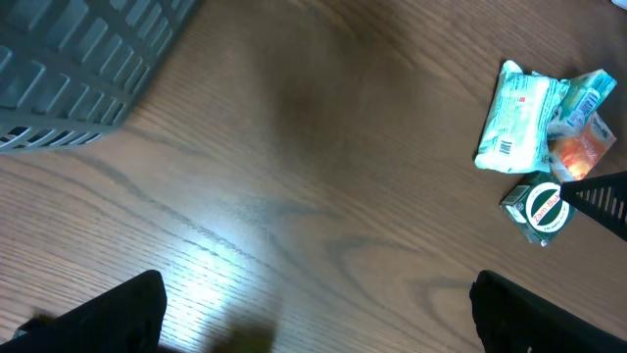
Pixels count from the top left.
Q1. What distance along the pointing axis separates the jaws from the small barcode at (586,107) (cm)? A rough figure will do. Format: JSON
A1. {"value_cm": 26}

Q2. Identify whether the round logo at (547,210) is left or right of the gripper in the image. Format: JSON
A2. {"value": "right"}

Q3. Would moving the gripper 10 centimetres in its pointing direction leave it still before the teal packet at (591,88)? Format: JSON
A3. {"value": true}

Q4. In tool terms, how much left/right and up/down until the tool tip points at the teal packet at (591,88) (cm)? A rough figure will do. Format: JSON Use signs: + is right and down.
A4. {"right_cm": 29, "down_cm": -1}

